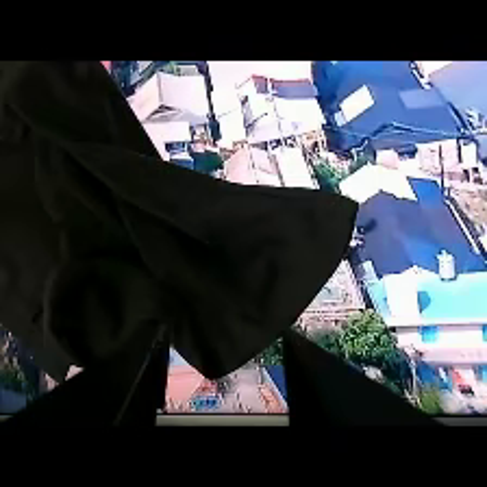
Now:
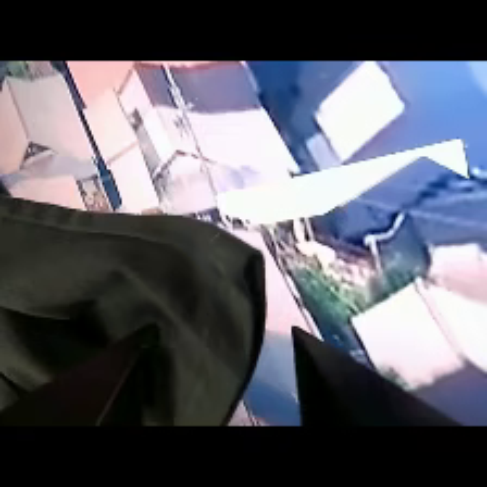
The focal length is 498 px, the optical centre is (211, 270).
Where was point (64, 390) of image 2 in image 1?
on the gripper
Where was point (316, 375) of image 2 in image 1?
on the gripper
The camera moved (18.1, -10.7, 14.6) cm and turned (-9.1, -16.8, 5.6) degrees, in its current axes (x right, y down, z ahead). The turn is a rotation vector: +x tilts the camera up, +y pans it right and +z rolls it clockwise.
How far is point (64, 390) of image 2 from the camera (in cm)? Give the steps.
Match in image 1: it moves with the camera, so can't triangulate
Estimated depth ≈ 11.3 cm
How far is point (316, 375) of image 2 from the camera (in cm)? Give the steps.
Match in image 1: it moves with the camera, so can't triangulate
Estimated depth ≈ 13.4 cm
